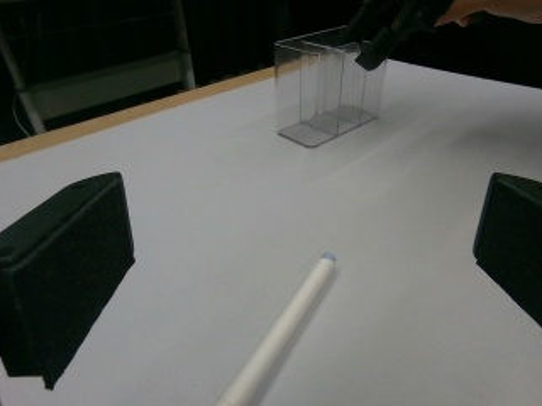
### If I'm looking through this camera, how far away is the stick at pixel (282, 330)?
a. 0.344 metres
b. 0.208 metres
b

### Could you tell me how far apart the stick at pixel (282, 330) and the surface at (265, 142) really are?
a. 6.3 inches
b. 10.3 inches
b

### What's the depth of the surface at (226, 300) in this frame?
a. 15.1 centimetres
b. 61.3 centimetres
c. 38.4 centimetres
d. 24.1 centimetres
d

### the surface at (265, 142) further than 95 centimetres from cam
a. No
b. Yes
a

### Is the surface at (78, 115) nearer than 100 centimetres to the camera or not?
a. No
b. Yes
a

